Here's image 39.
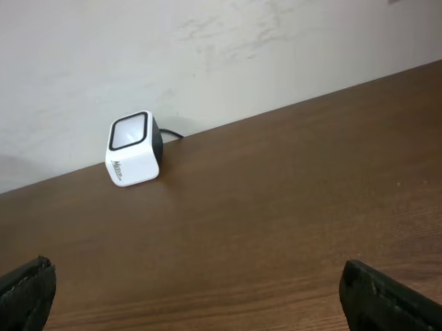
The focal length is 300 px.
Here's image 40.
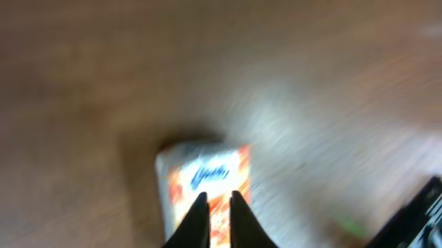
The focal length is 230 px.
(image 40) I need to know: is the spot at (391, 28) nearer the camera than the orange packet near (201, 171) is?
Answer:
no
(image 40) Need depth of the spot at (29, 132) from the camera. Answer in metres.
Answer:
0.101
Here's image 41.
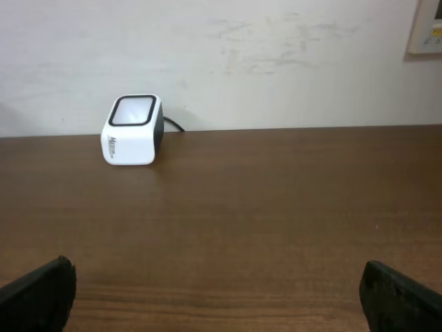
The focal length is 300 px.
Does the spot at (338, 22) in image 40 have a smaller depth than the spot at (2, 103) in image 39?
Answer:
yes
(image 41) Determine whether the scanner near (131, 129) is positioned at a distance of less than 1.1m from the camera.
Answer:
yes
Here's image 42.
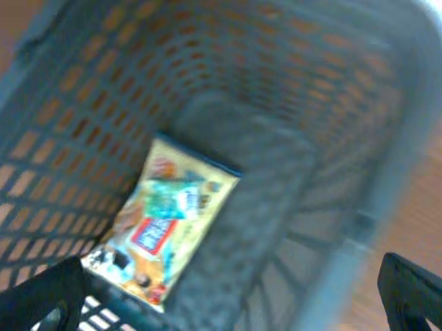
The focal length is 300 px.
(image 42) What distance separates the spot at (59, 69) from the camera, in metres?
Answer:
0.267
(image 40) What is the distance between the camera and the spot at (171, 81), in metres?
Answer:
0.129
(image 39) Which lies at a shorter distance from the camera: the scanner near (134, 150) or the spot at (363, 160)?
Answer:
spot at (363, 160)
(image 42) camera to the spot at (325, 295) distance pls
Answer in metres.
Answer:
0.171
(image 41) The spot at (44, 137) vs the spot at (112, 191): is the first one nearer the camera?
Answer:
no
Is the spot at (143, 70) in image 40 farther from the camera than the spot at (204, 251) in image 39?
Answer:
no
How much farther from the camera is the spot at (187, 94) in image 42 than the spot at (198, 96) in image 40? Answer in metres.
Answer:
0.319
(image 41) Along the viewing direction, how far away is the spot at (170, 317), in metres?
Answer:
0.266
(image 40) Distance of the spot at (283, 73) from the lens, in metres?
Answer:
0.171
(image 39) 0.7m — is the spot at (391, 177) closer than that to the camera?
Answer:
yes
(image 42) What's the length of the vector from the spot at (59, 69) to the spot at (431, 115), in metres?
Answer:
0.292
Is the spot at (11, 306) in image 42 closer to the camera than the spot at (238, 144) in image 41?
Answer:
yes
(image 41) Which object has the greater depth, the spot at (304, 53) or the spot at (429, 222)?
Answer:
spot at (304, 53)
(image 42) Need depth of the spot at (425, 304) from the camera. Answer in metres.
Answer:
0.071
